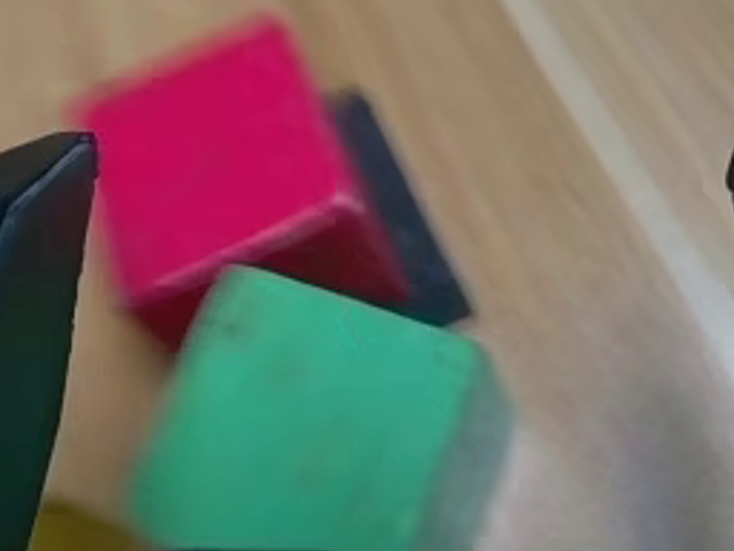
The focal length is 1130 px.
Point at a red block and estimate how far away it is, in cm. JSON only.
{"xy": [225, 165], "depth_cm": 17.0}
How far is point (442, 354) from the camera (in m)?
0.145
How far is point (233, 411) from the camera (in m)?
0.149
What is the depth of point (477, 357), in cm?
14.6
